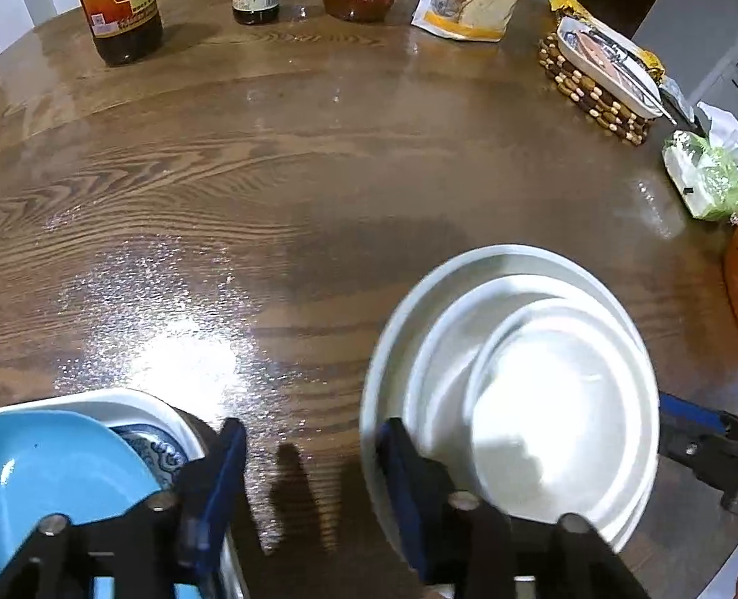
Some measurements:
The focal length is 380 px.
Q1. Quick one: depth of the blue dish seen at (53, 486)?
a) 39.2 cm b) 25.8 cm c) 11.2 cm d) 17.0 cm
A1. c

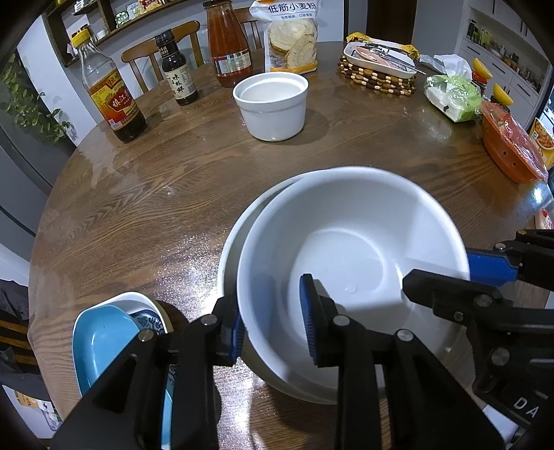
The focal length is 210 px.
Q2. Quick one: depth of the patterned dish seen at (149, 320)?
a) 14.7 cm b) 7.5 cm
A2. a

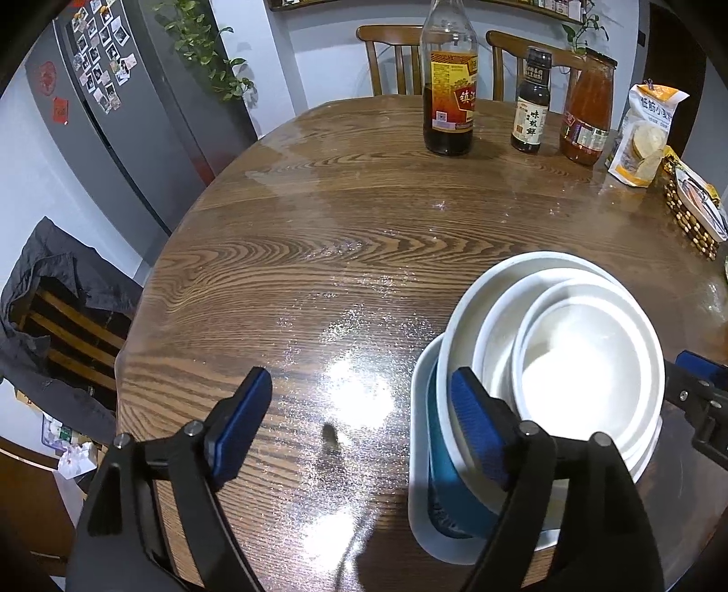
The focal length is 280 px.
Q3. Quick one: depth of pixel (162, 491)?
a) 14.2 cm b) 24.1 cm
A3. a

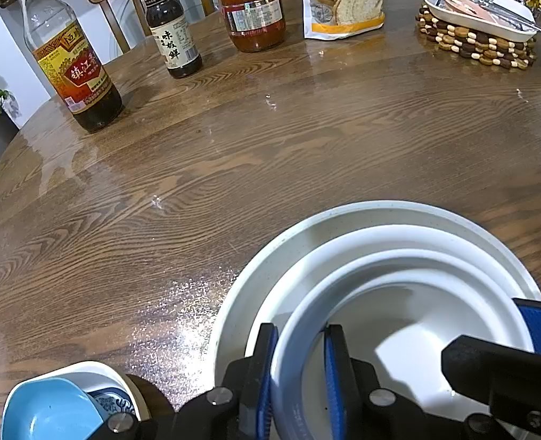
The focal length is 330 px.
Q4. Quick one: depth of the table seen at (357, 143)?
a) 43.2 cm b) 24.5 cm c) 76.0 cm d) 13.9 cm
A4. b

